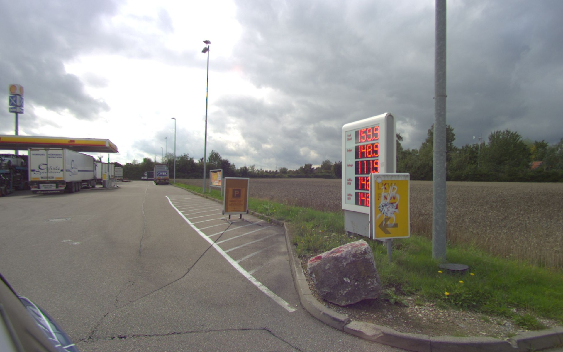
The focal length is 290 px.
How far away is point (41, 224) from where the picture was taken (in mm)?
9429

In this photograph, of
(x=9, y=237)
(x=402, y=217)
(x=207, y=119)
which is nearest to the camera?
(x=402, y=217)

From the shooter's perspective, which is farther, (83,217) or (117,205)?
(117,205)

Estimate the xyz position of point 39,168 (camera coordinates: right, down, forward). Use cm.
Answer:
(-2030, -57, 2500)

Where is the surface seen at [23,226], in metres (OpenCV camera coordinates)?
(-7.94, 1.54, 9.14)

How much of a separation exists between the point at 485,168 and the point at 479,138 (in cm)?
735

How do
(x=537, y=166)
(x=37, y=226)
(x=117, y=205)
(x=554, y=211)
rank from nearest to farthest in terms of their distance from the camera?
(x=554, y=211), (x=37, y=226), (x=117, y=205), (x=537, y=166)

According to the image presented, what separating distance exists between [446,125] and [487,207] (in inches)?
229

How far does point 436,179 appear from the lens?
4571 mm

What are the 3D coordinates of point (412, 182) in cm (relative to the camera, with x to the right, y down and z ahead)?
(211, 11, 455)

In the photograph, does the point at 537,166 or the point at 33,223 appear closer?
the point at 33,223

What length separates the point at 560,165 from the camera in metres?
46.4

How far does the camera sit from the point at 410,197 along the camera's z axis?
4.54 metres

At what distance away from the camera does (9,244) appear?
6562 millimetres

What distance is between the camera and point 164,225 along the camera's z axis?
926 centimetres

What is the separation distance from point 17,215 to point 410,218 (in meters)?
14.6

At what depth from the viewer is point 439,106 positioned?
4.67 m

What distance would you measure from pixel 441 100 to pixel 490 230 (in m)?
3.82

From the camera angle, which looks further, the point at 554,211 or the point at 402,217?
the point at 554,211

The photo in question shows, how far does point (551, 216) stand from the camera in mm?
8241

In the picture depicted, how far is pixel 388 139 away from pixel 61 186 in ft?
95.7

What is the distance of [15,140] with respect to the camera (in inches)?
1216

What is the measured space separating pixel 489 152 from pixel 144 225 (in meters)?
63.4
